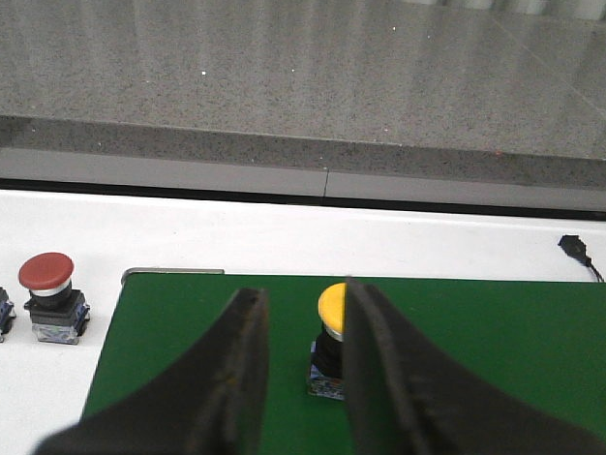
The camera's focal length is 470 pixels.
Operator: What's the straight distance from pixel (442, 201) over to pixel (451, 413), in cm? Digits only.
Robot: 55.7
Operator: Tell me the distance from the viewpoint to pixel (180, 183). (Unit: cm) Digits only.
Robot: 57.0
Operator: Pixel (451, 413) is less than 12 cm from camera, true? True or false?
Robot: true
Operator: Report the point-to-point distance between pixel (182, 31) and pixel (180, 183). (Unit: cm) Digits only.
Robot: 32.5
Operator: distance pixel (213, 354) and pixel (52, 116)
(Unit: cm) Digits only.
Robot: 51.4
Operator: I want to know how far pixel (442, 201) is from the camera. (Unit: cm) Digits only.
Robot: 59.7
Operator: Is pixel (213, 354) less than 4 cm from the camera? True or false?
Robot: false
